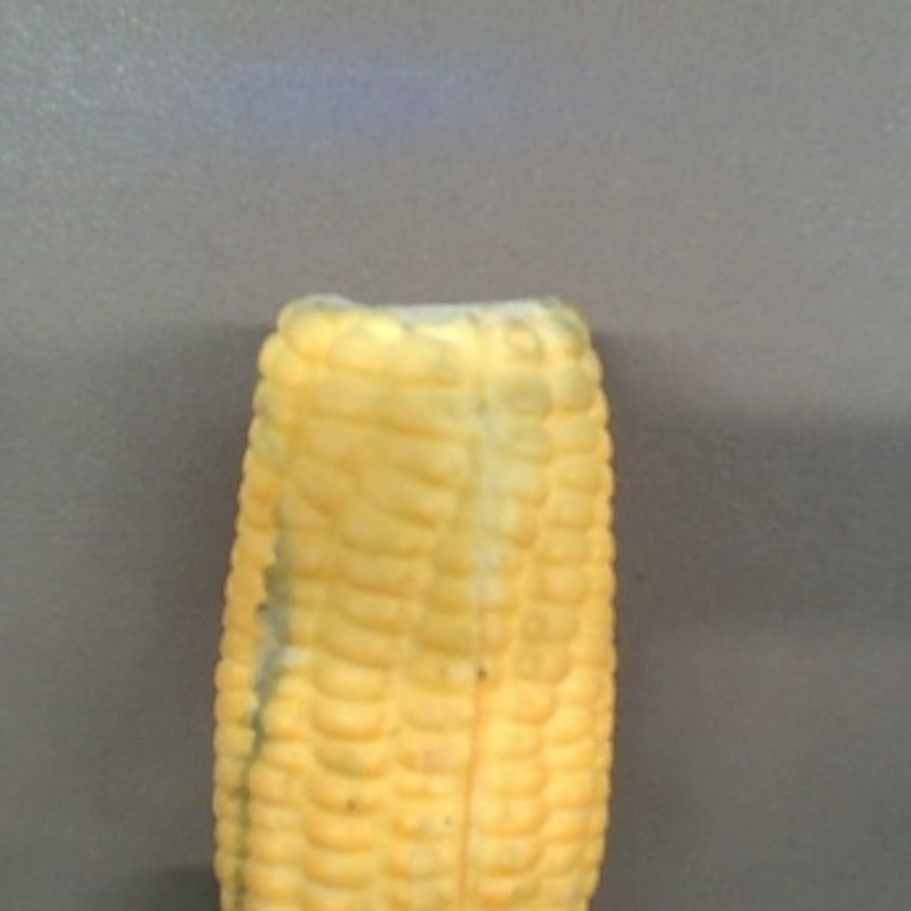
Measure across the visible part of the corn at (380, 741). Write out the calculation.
True span ≈ 4.5 cm
Endpoints: (214, 737), (609, 747)
Span in pixels = √((609 − 214)² + (747 − 737)²) = 395 px
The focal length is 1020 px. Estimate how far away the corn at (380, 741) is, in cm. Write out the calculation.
Distance = focal length × true span / span in pixels = 1020 × 4.5 / 395 = 11.6 cm
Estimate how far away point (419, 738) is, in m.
0.11
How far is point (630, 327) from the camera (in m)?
0.14
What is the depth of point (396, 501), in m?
0.11
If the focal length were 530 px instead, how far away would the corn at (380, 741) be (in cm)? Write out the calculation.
Distance = focal length × true span / span in pixels = 530 × 4.5 / 395 = 6.0 cm
